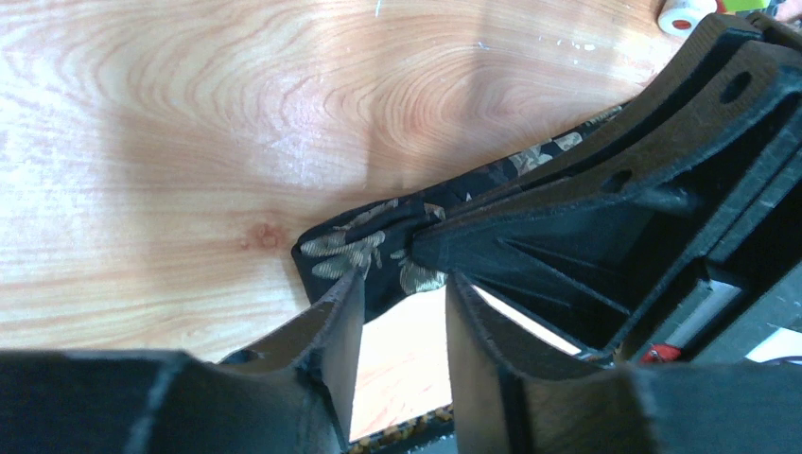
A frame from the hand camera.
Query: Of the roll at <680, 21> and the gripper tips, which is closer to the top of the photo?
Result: the roll at <680, 21>
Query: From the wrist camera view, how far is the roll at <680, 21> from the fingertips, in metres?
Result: roughly 0.238 m
